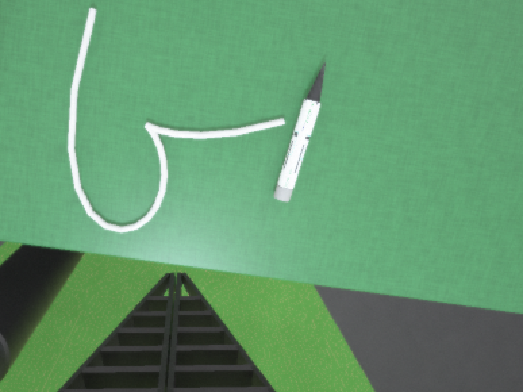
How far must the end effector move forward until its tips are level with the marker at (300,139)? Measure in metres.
0.267
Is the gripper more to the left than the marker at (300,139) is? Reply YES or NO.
YES
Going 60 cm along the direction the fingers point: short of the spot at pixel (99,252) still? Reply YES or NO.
NO
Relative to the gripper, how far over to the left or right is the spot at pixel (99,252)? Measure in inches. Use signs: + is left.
3.9
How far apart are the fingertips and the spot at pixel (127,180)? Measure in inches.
12.2
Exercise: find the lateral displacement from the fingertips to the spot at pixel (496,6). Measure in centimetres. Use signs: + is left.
-29.0
